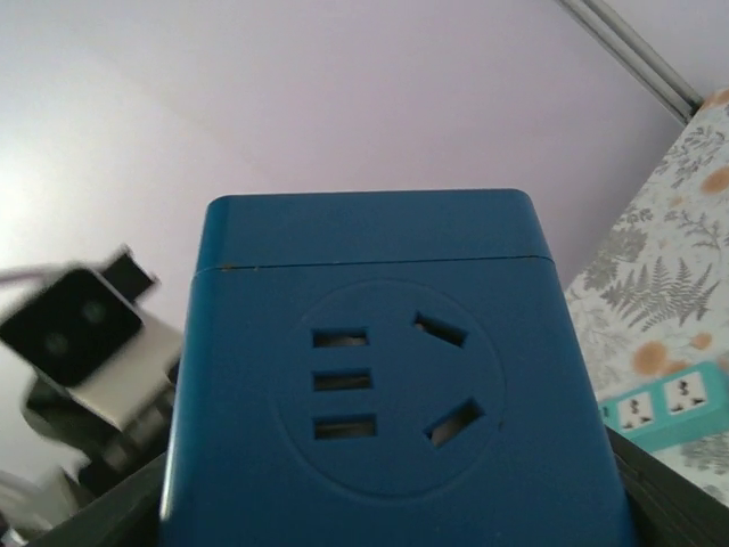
Is the spot at (x=158, y=422) nearer the camera than the spot at (x=235, y=316), or is it the reverse?
Options: the spot at (x=235, y=316) | the spot at (x=158, y=422)
Answer: the spot at (x=235, y=316)
Is the spot at (x=150, y=303) more remote from the camera than the spot at (x=194, y=356)?
Options: Yes | No
Answer: Yes
How far back from the lens is the spot at (x=619, y=410)?
Options: 30.6 in | 51.7 in | 87.2 in | 18.1 in
Answer: 18.1 in
Judge whether the spot at (x=586, y=221) lies more than 14 in away from the camera.
Options: No | Yes
Answer: Yes
What distance is the spot at (x=521, y=83) from the camera at?
Options: 12.6 in | 26.7 in | 56.6 in
Answer: 26.7 in
Next, the distance between the spot at (x=586, y=221) and the spot at (x=235, y=316).
Options: 43.6 in | 30.0 in
Answer: 30.0 in
